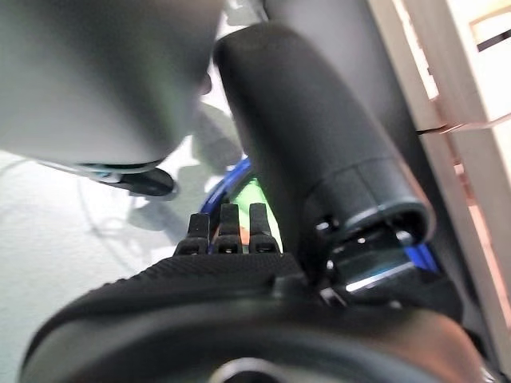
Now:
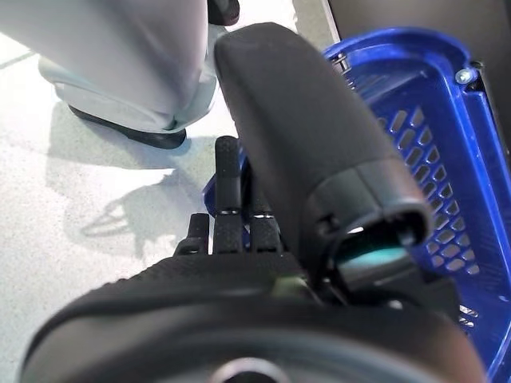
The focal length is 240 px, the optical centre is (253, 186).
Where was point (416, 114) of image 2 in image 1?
hidden
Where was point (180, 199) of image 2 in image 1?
[171, 236]
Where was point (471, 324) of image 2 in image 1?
hidden
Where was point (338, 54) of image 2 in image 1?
hidden
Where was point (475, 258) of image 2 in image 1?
hidden
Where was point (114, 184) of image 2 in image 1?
[117, 230]
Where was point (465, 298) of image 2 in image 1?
hidden
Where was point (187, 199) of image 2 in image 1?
[177, 236]
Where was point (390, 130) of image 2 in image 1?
hidden
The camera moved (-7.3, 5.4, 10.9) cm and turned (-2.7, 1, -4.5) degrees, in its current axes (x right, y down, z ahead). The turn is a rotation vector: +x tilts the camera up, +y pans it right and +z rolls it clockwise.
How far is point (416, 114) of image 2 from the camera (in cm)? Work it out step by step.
Match in image 1: hidden, so can't triangulate
Estimated depth ≈ 30.0 cm
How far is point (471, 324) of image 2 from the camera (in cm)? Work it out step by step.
Match in image 1: hidden, so can't triangulate
Estimated depth ≈ 34.5 cm
